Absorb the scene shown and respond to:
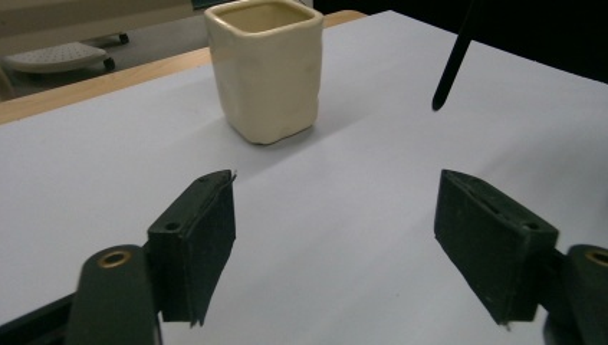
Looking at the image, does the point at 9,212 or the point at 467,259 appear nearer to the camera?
the point at 467,259

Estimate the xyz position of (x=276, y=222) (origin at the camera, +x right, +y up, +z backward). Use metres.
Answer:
(-0.021, -0.038, -0.238)

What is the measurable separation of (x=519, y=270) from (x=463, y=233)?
0.02 meters

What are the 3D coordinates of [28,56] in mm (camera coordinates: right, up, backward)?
(-1324, 555, -1484)

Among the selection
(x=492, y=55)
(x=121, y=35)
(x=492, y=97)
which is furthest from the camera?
(x=121, y=35)

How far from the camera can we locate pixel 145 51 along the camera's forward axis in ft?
5.82

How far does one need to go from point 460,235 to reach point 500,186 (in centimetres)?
22.3

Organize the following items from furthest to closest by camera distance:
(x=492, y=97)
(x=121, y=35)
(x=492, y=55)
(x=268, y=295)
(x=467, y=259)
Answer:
(x=121, y=35), (x=492, y=55), (x=492, y=97), (x=268, y=295), (x=467, y=259)

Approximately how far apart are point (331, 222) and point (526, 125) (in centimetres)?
25.8

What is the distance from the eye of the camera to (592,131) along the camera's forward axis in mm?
331

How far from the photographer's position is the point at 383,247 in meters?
0.22

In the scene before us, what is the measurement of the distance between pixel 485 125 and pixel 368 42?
235mm

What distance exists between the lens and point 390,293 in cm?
20.0

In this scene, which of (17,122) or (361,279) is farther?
(17,122)

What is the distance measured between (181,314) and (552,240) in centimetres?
8.3

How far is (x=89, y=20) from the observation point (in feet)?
3.78

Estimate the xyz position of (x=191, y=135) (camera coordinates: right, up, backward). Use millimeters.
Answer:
(-112, 37, -310)

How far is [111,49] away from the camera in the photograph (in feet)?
5.84

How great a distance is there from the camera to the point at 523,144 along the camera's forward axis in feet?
1.03

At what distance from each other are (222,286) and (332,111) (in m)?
0.22

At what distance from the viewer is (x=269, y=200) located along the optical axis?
0.830 feet

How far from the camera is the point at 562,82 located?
40.5 centimetres

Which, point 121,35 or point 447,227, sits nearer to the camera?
point 447,227
